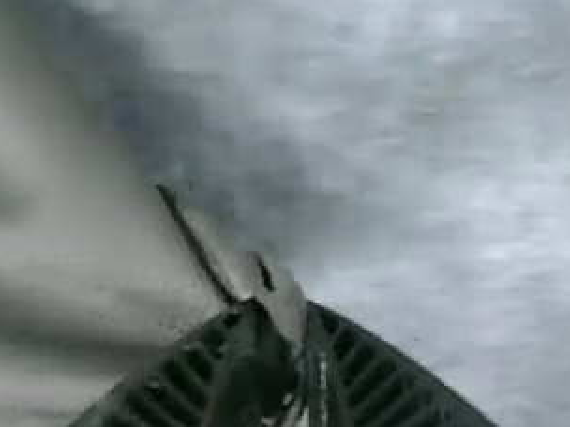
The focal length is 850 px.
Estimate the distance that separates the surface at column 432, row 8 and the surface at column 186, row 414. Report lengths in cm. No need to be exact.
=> Roughly 9cm.
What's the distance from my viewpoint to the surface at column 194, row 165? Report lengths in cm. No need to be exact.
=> Roughly 17cm.
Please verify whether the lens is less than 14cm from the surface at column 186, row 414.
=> Yes.
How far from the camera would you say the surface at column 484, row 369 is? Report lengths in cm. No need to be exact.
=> Roughly 19cm.
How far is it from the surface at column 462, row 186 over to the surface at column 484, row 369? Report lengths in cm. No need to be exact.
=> Roughly 5cm.
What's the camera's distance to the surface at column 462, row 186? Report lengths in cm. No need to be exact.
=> Roughly 17cm.
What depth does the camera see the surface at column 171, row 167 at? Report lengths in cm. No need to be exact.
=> Roughly 17cm.
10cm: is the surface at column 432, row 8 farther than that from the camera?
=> Yes.
